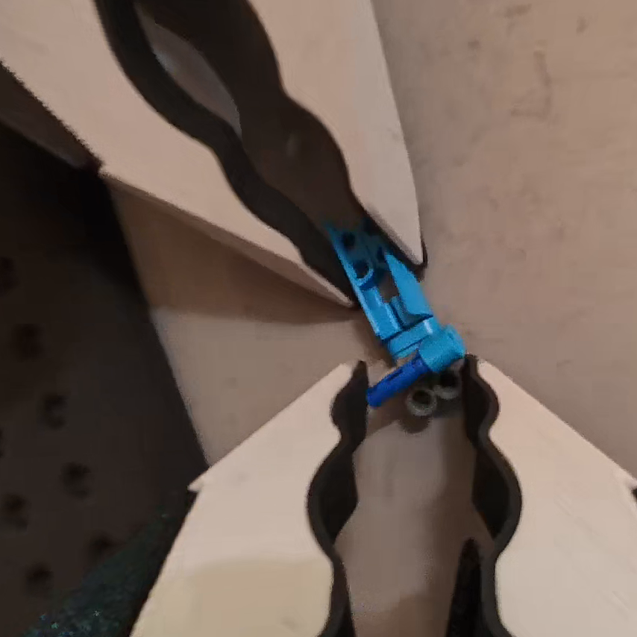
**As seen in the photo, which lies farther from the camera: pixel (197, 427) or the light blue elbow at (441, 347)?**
pixel (197, 427)

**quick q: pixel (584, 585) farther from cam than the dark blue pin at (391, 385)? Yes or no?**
No.

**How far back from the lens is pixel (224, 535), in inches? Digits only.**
3

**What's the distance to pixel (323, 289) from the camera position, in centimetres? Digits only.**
16

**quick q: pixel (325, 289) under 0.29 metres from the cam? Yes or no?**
Yes.

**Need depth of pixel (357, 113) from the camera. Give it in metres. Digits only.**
0.13

